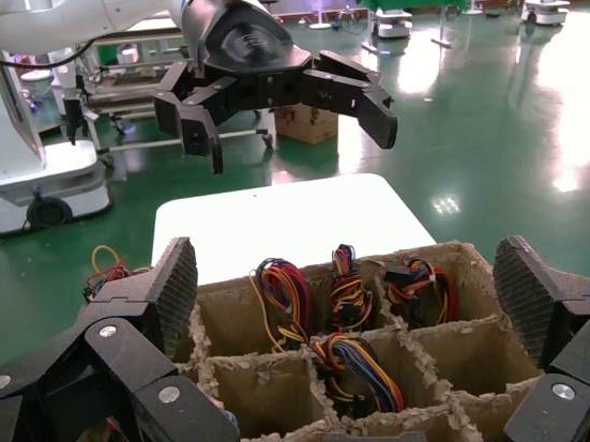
How far does the camera sit from pixel x=290, y=232?
1. 1.01 meters
2. 0.72 meters
3. 1.43 meters
4. 2.01 meters
1.

How far does the camera sit from pixel x=140, y=189?
1. 2.14 meters
2. 3.09 meters
2.

How far does the camera sit from pixel x=413, y=315?
1. 0.47 meters
2. 0.95 meters
1.

How far does the camera sit from pixel x=449, y=181?
1. 5.87 meters
2. 11.91 meters
3. 1.42 meters
4. 2.89 meters
4.

